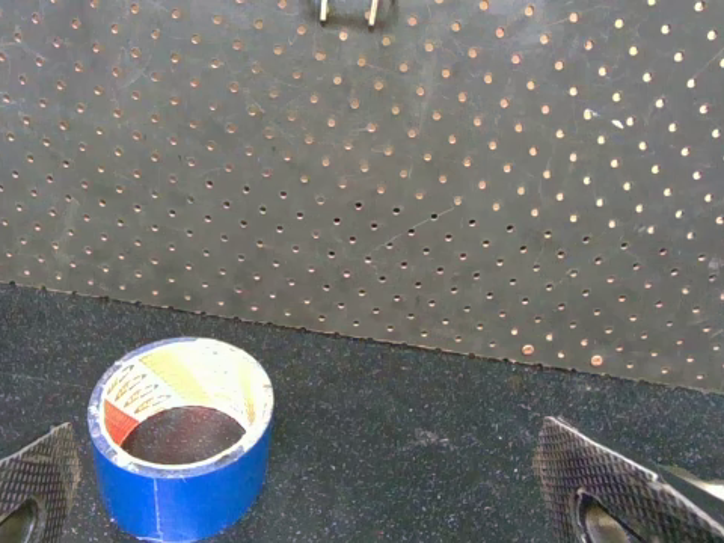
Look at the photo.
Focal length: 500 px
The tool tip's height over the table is 0.153 m.
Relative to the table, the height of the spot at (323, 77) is 0.180 m.
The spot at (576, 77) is 0.198 m above the table.
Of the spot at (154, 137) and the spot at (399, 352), the spot at (399, 352) is lower.
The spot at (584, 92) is 0.191 m above the table.
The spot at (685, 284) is 0.081 m above the table.
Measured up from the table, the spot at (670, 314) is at 0.058 m.
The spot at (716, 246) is 0.110 m above the table.
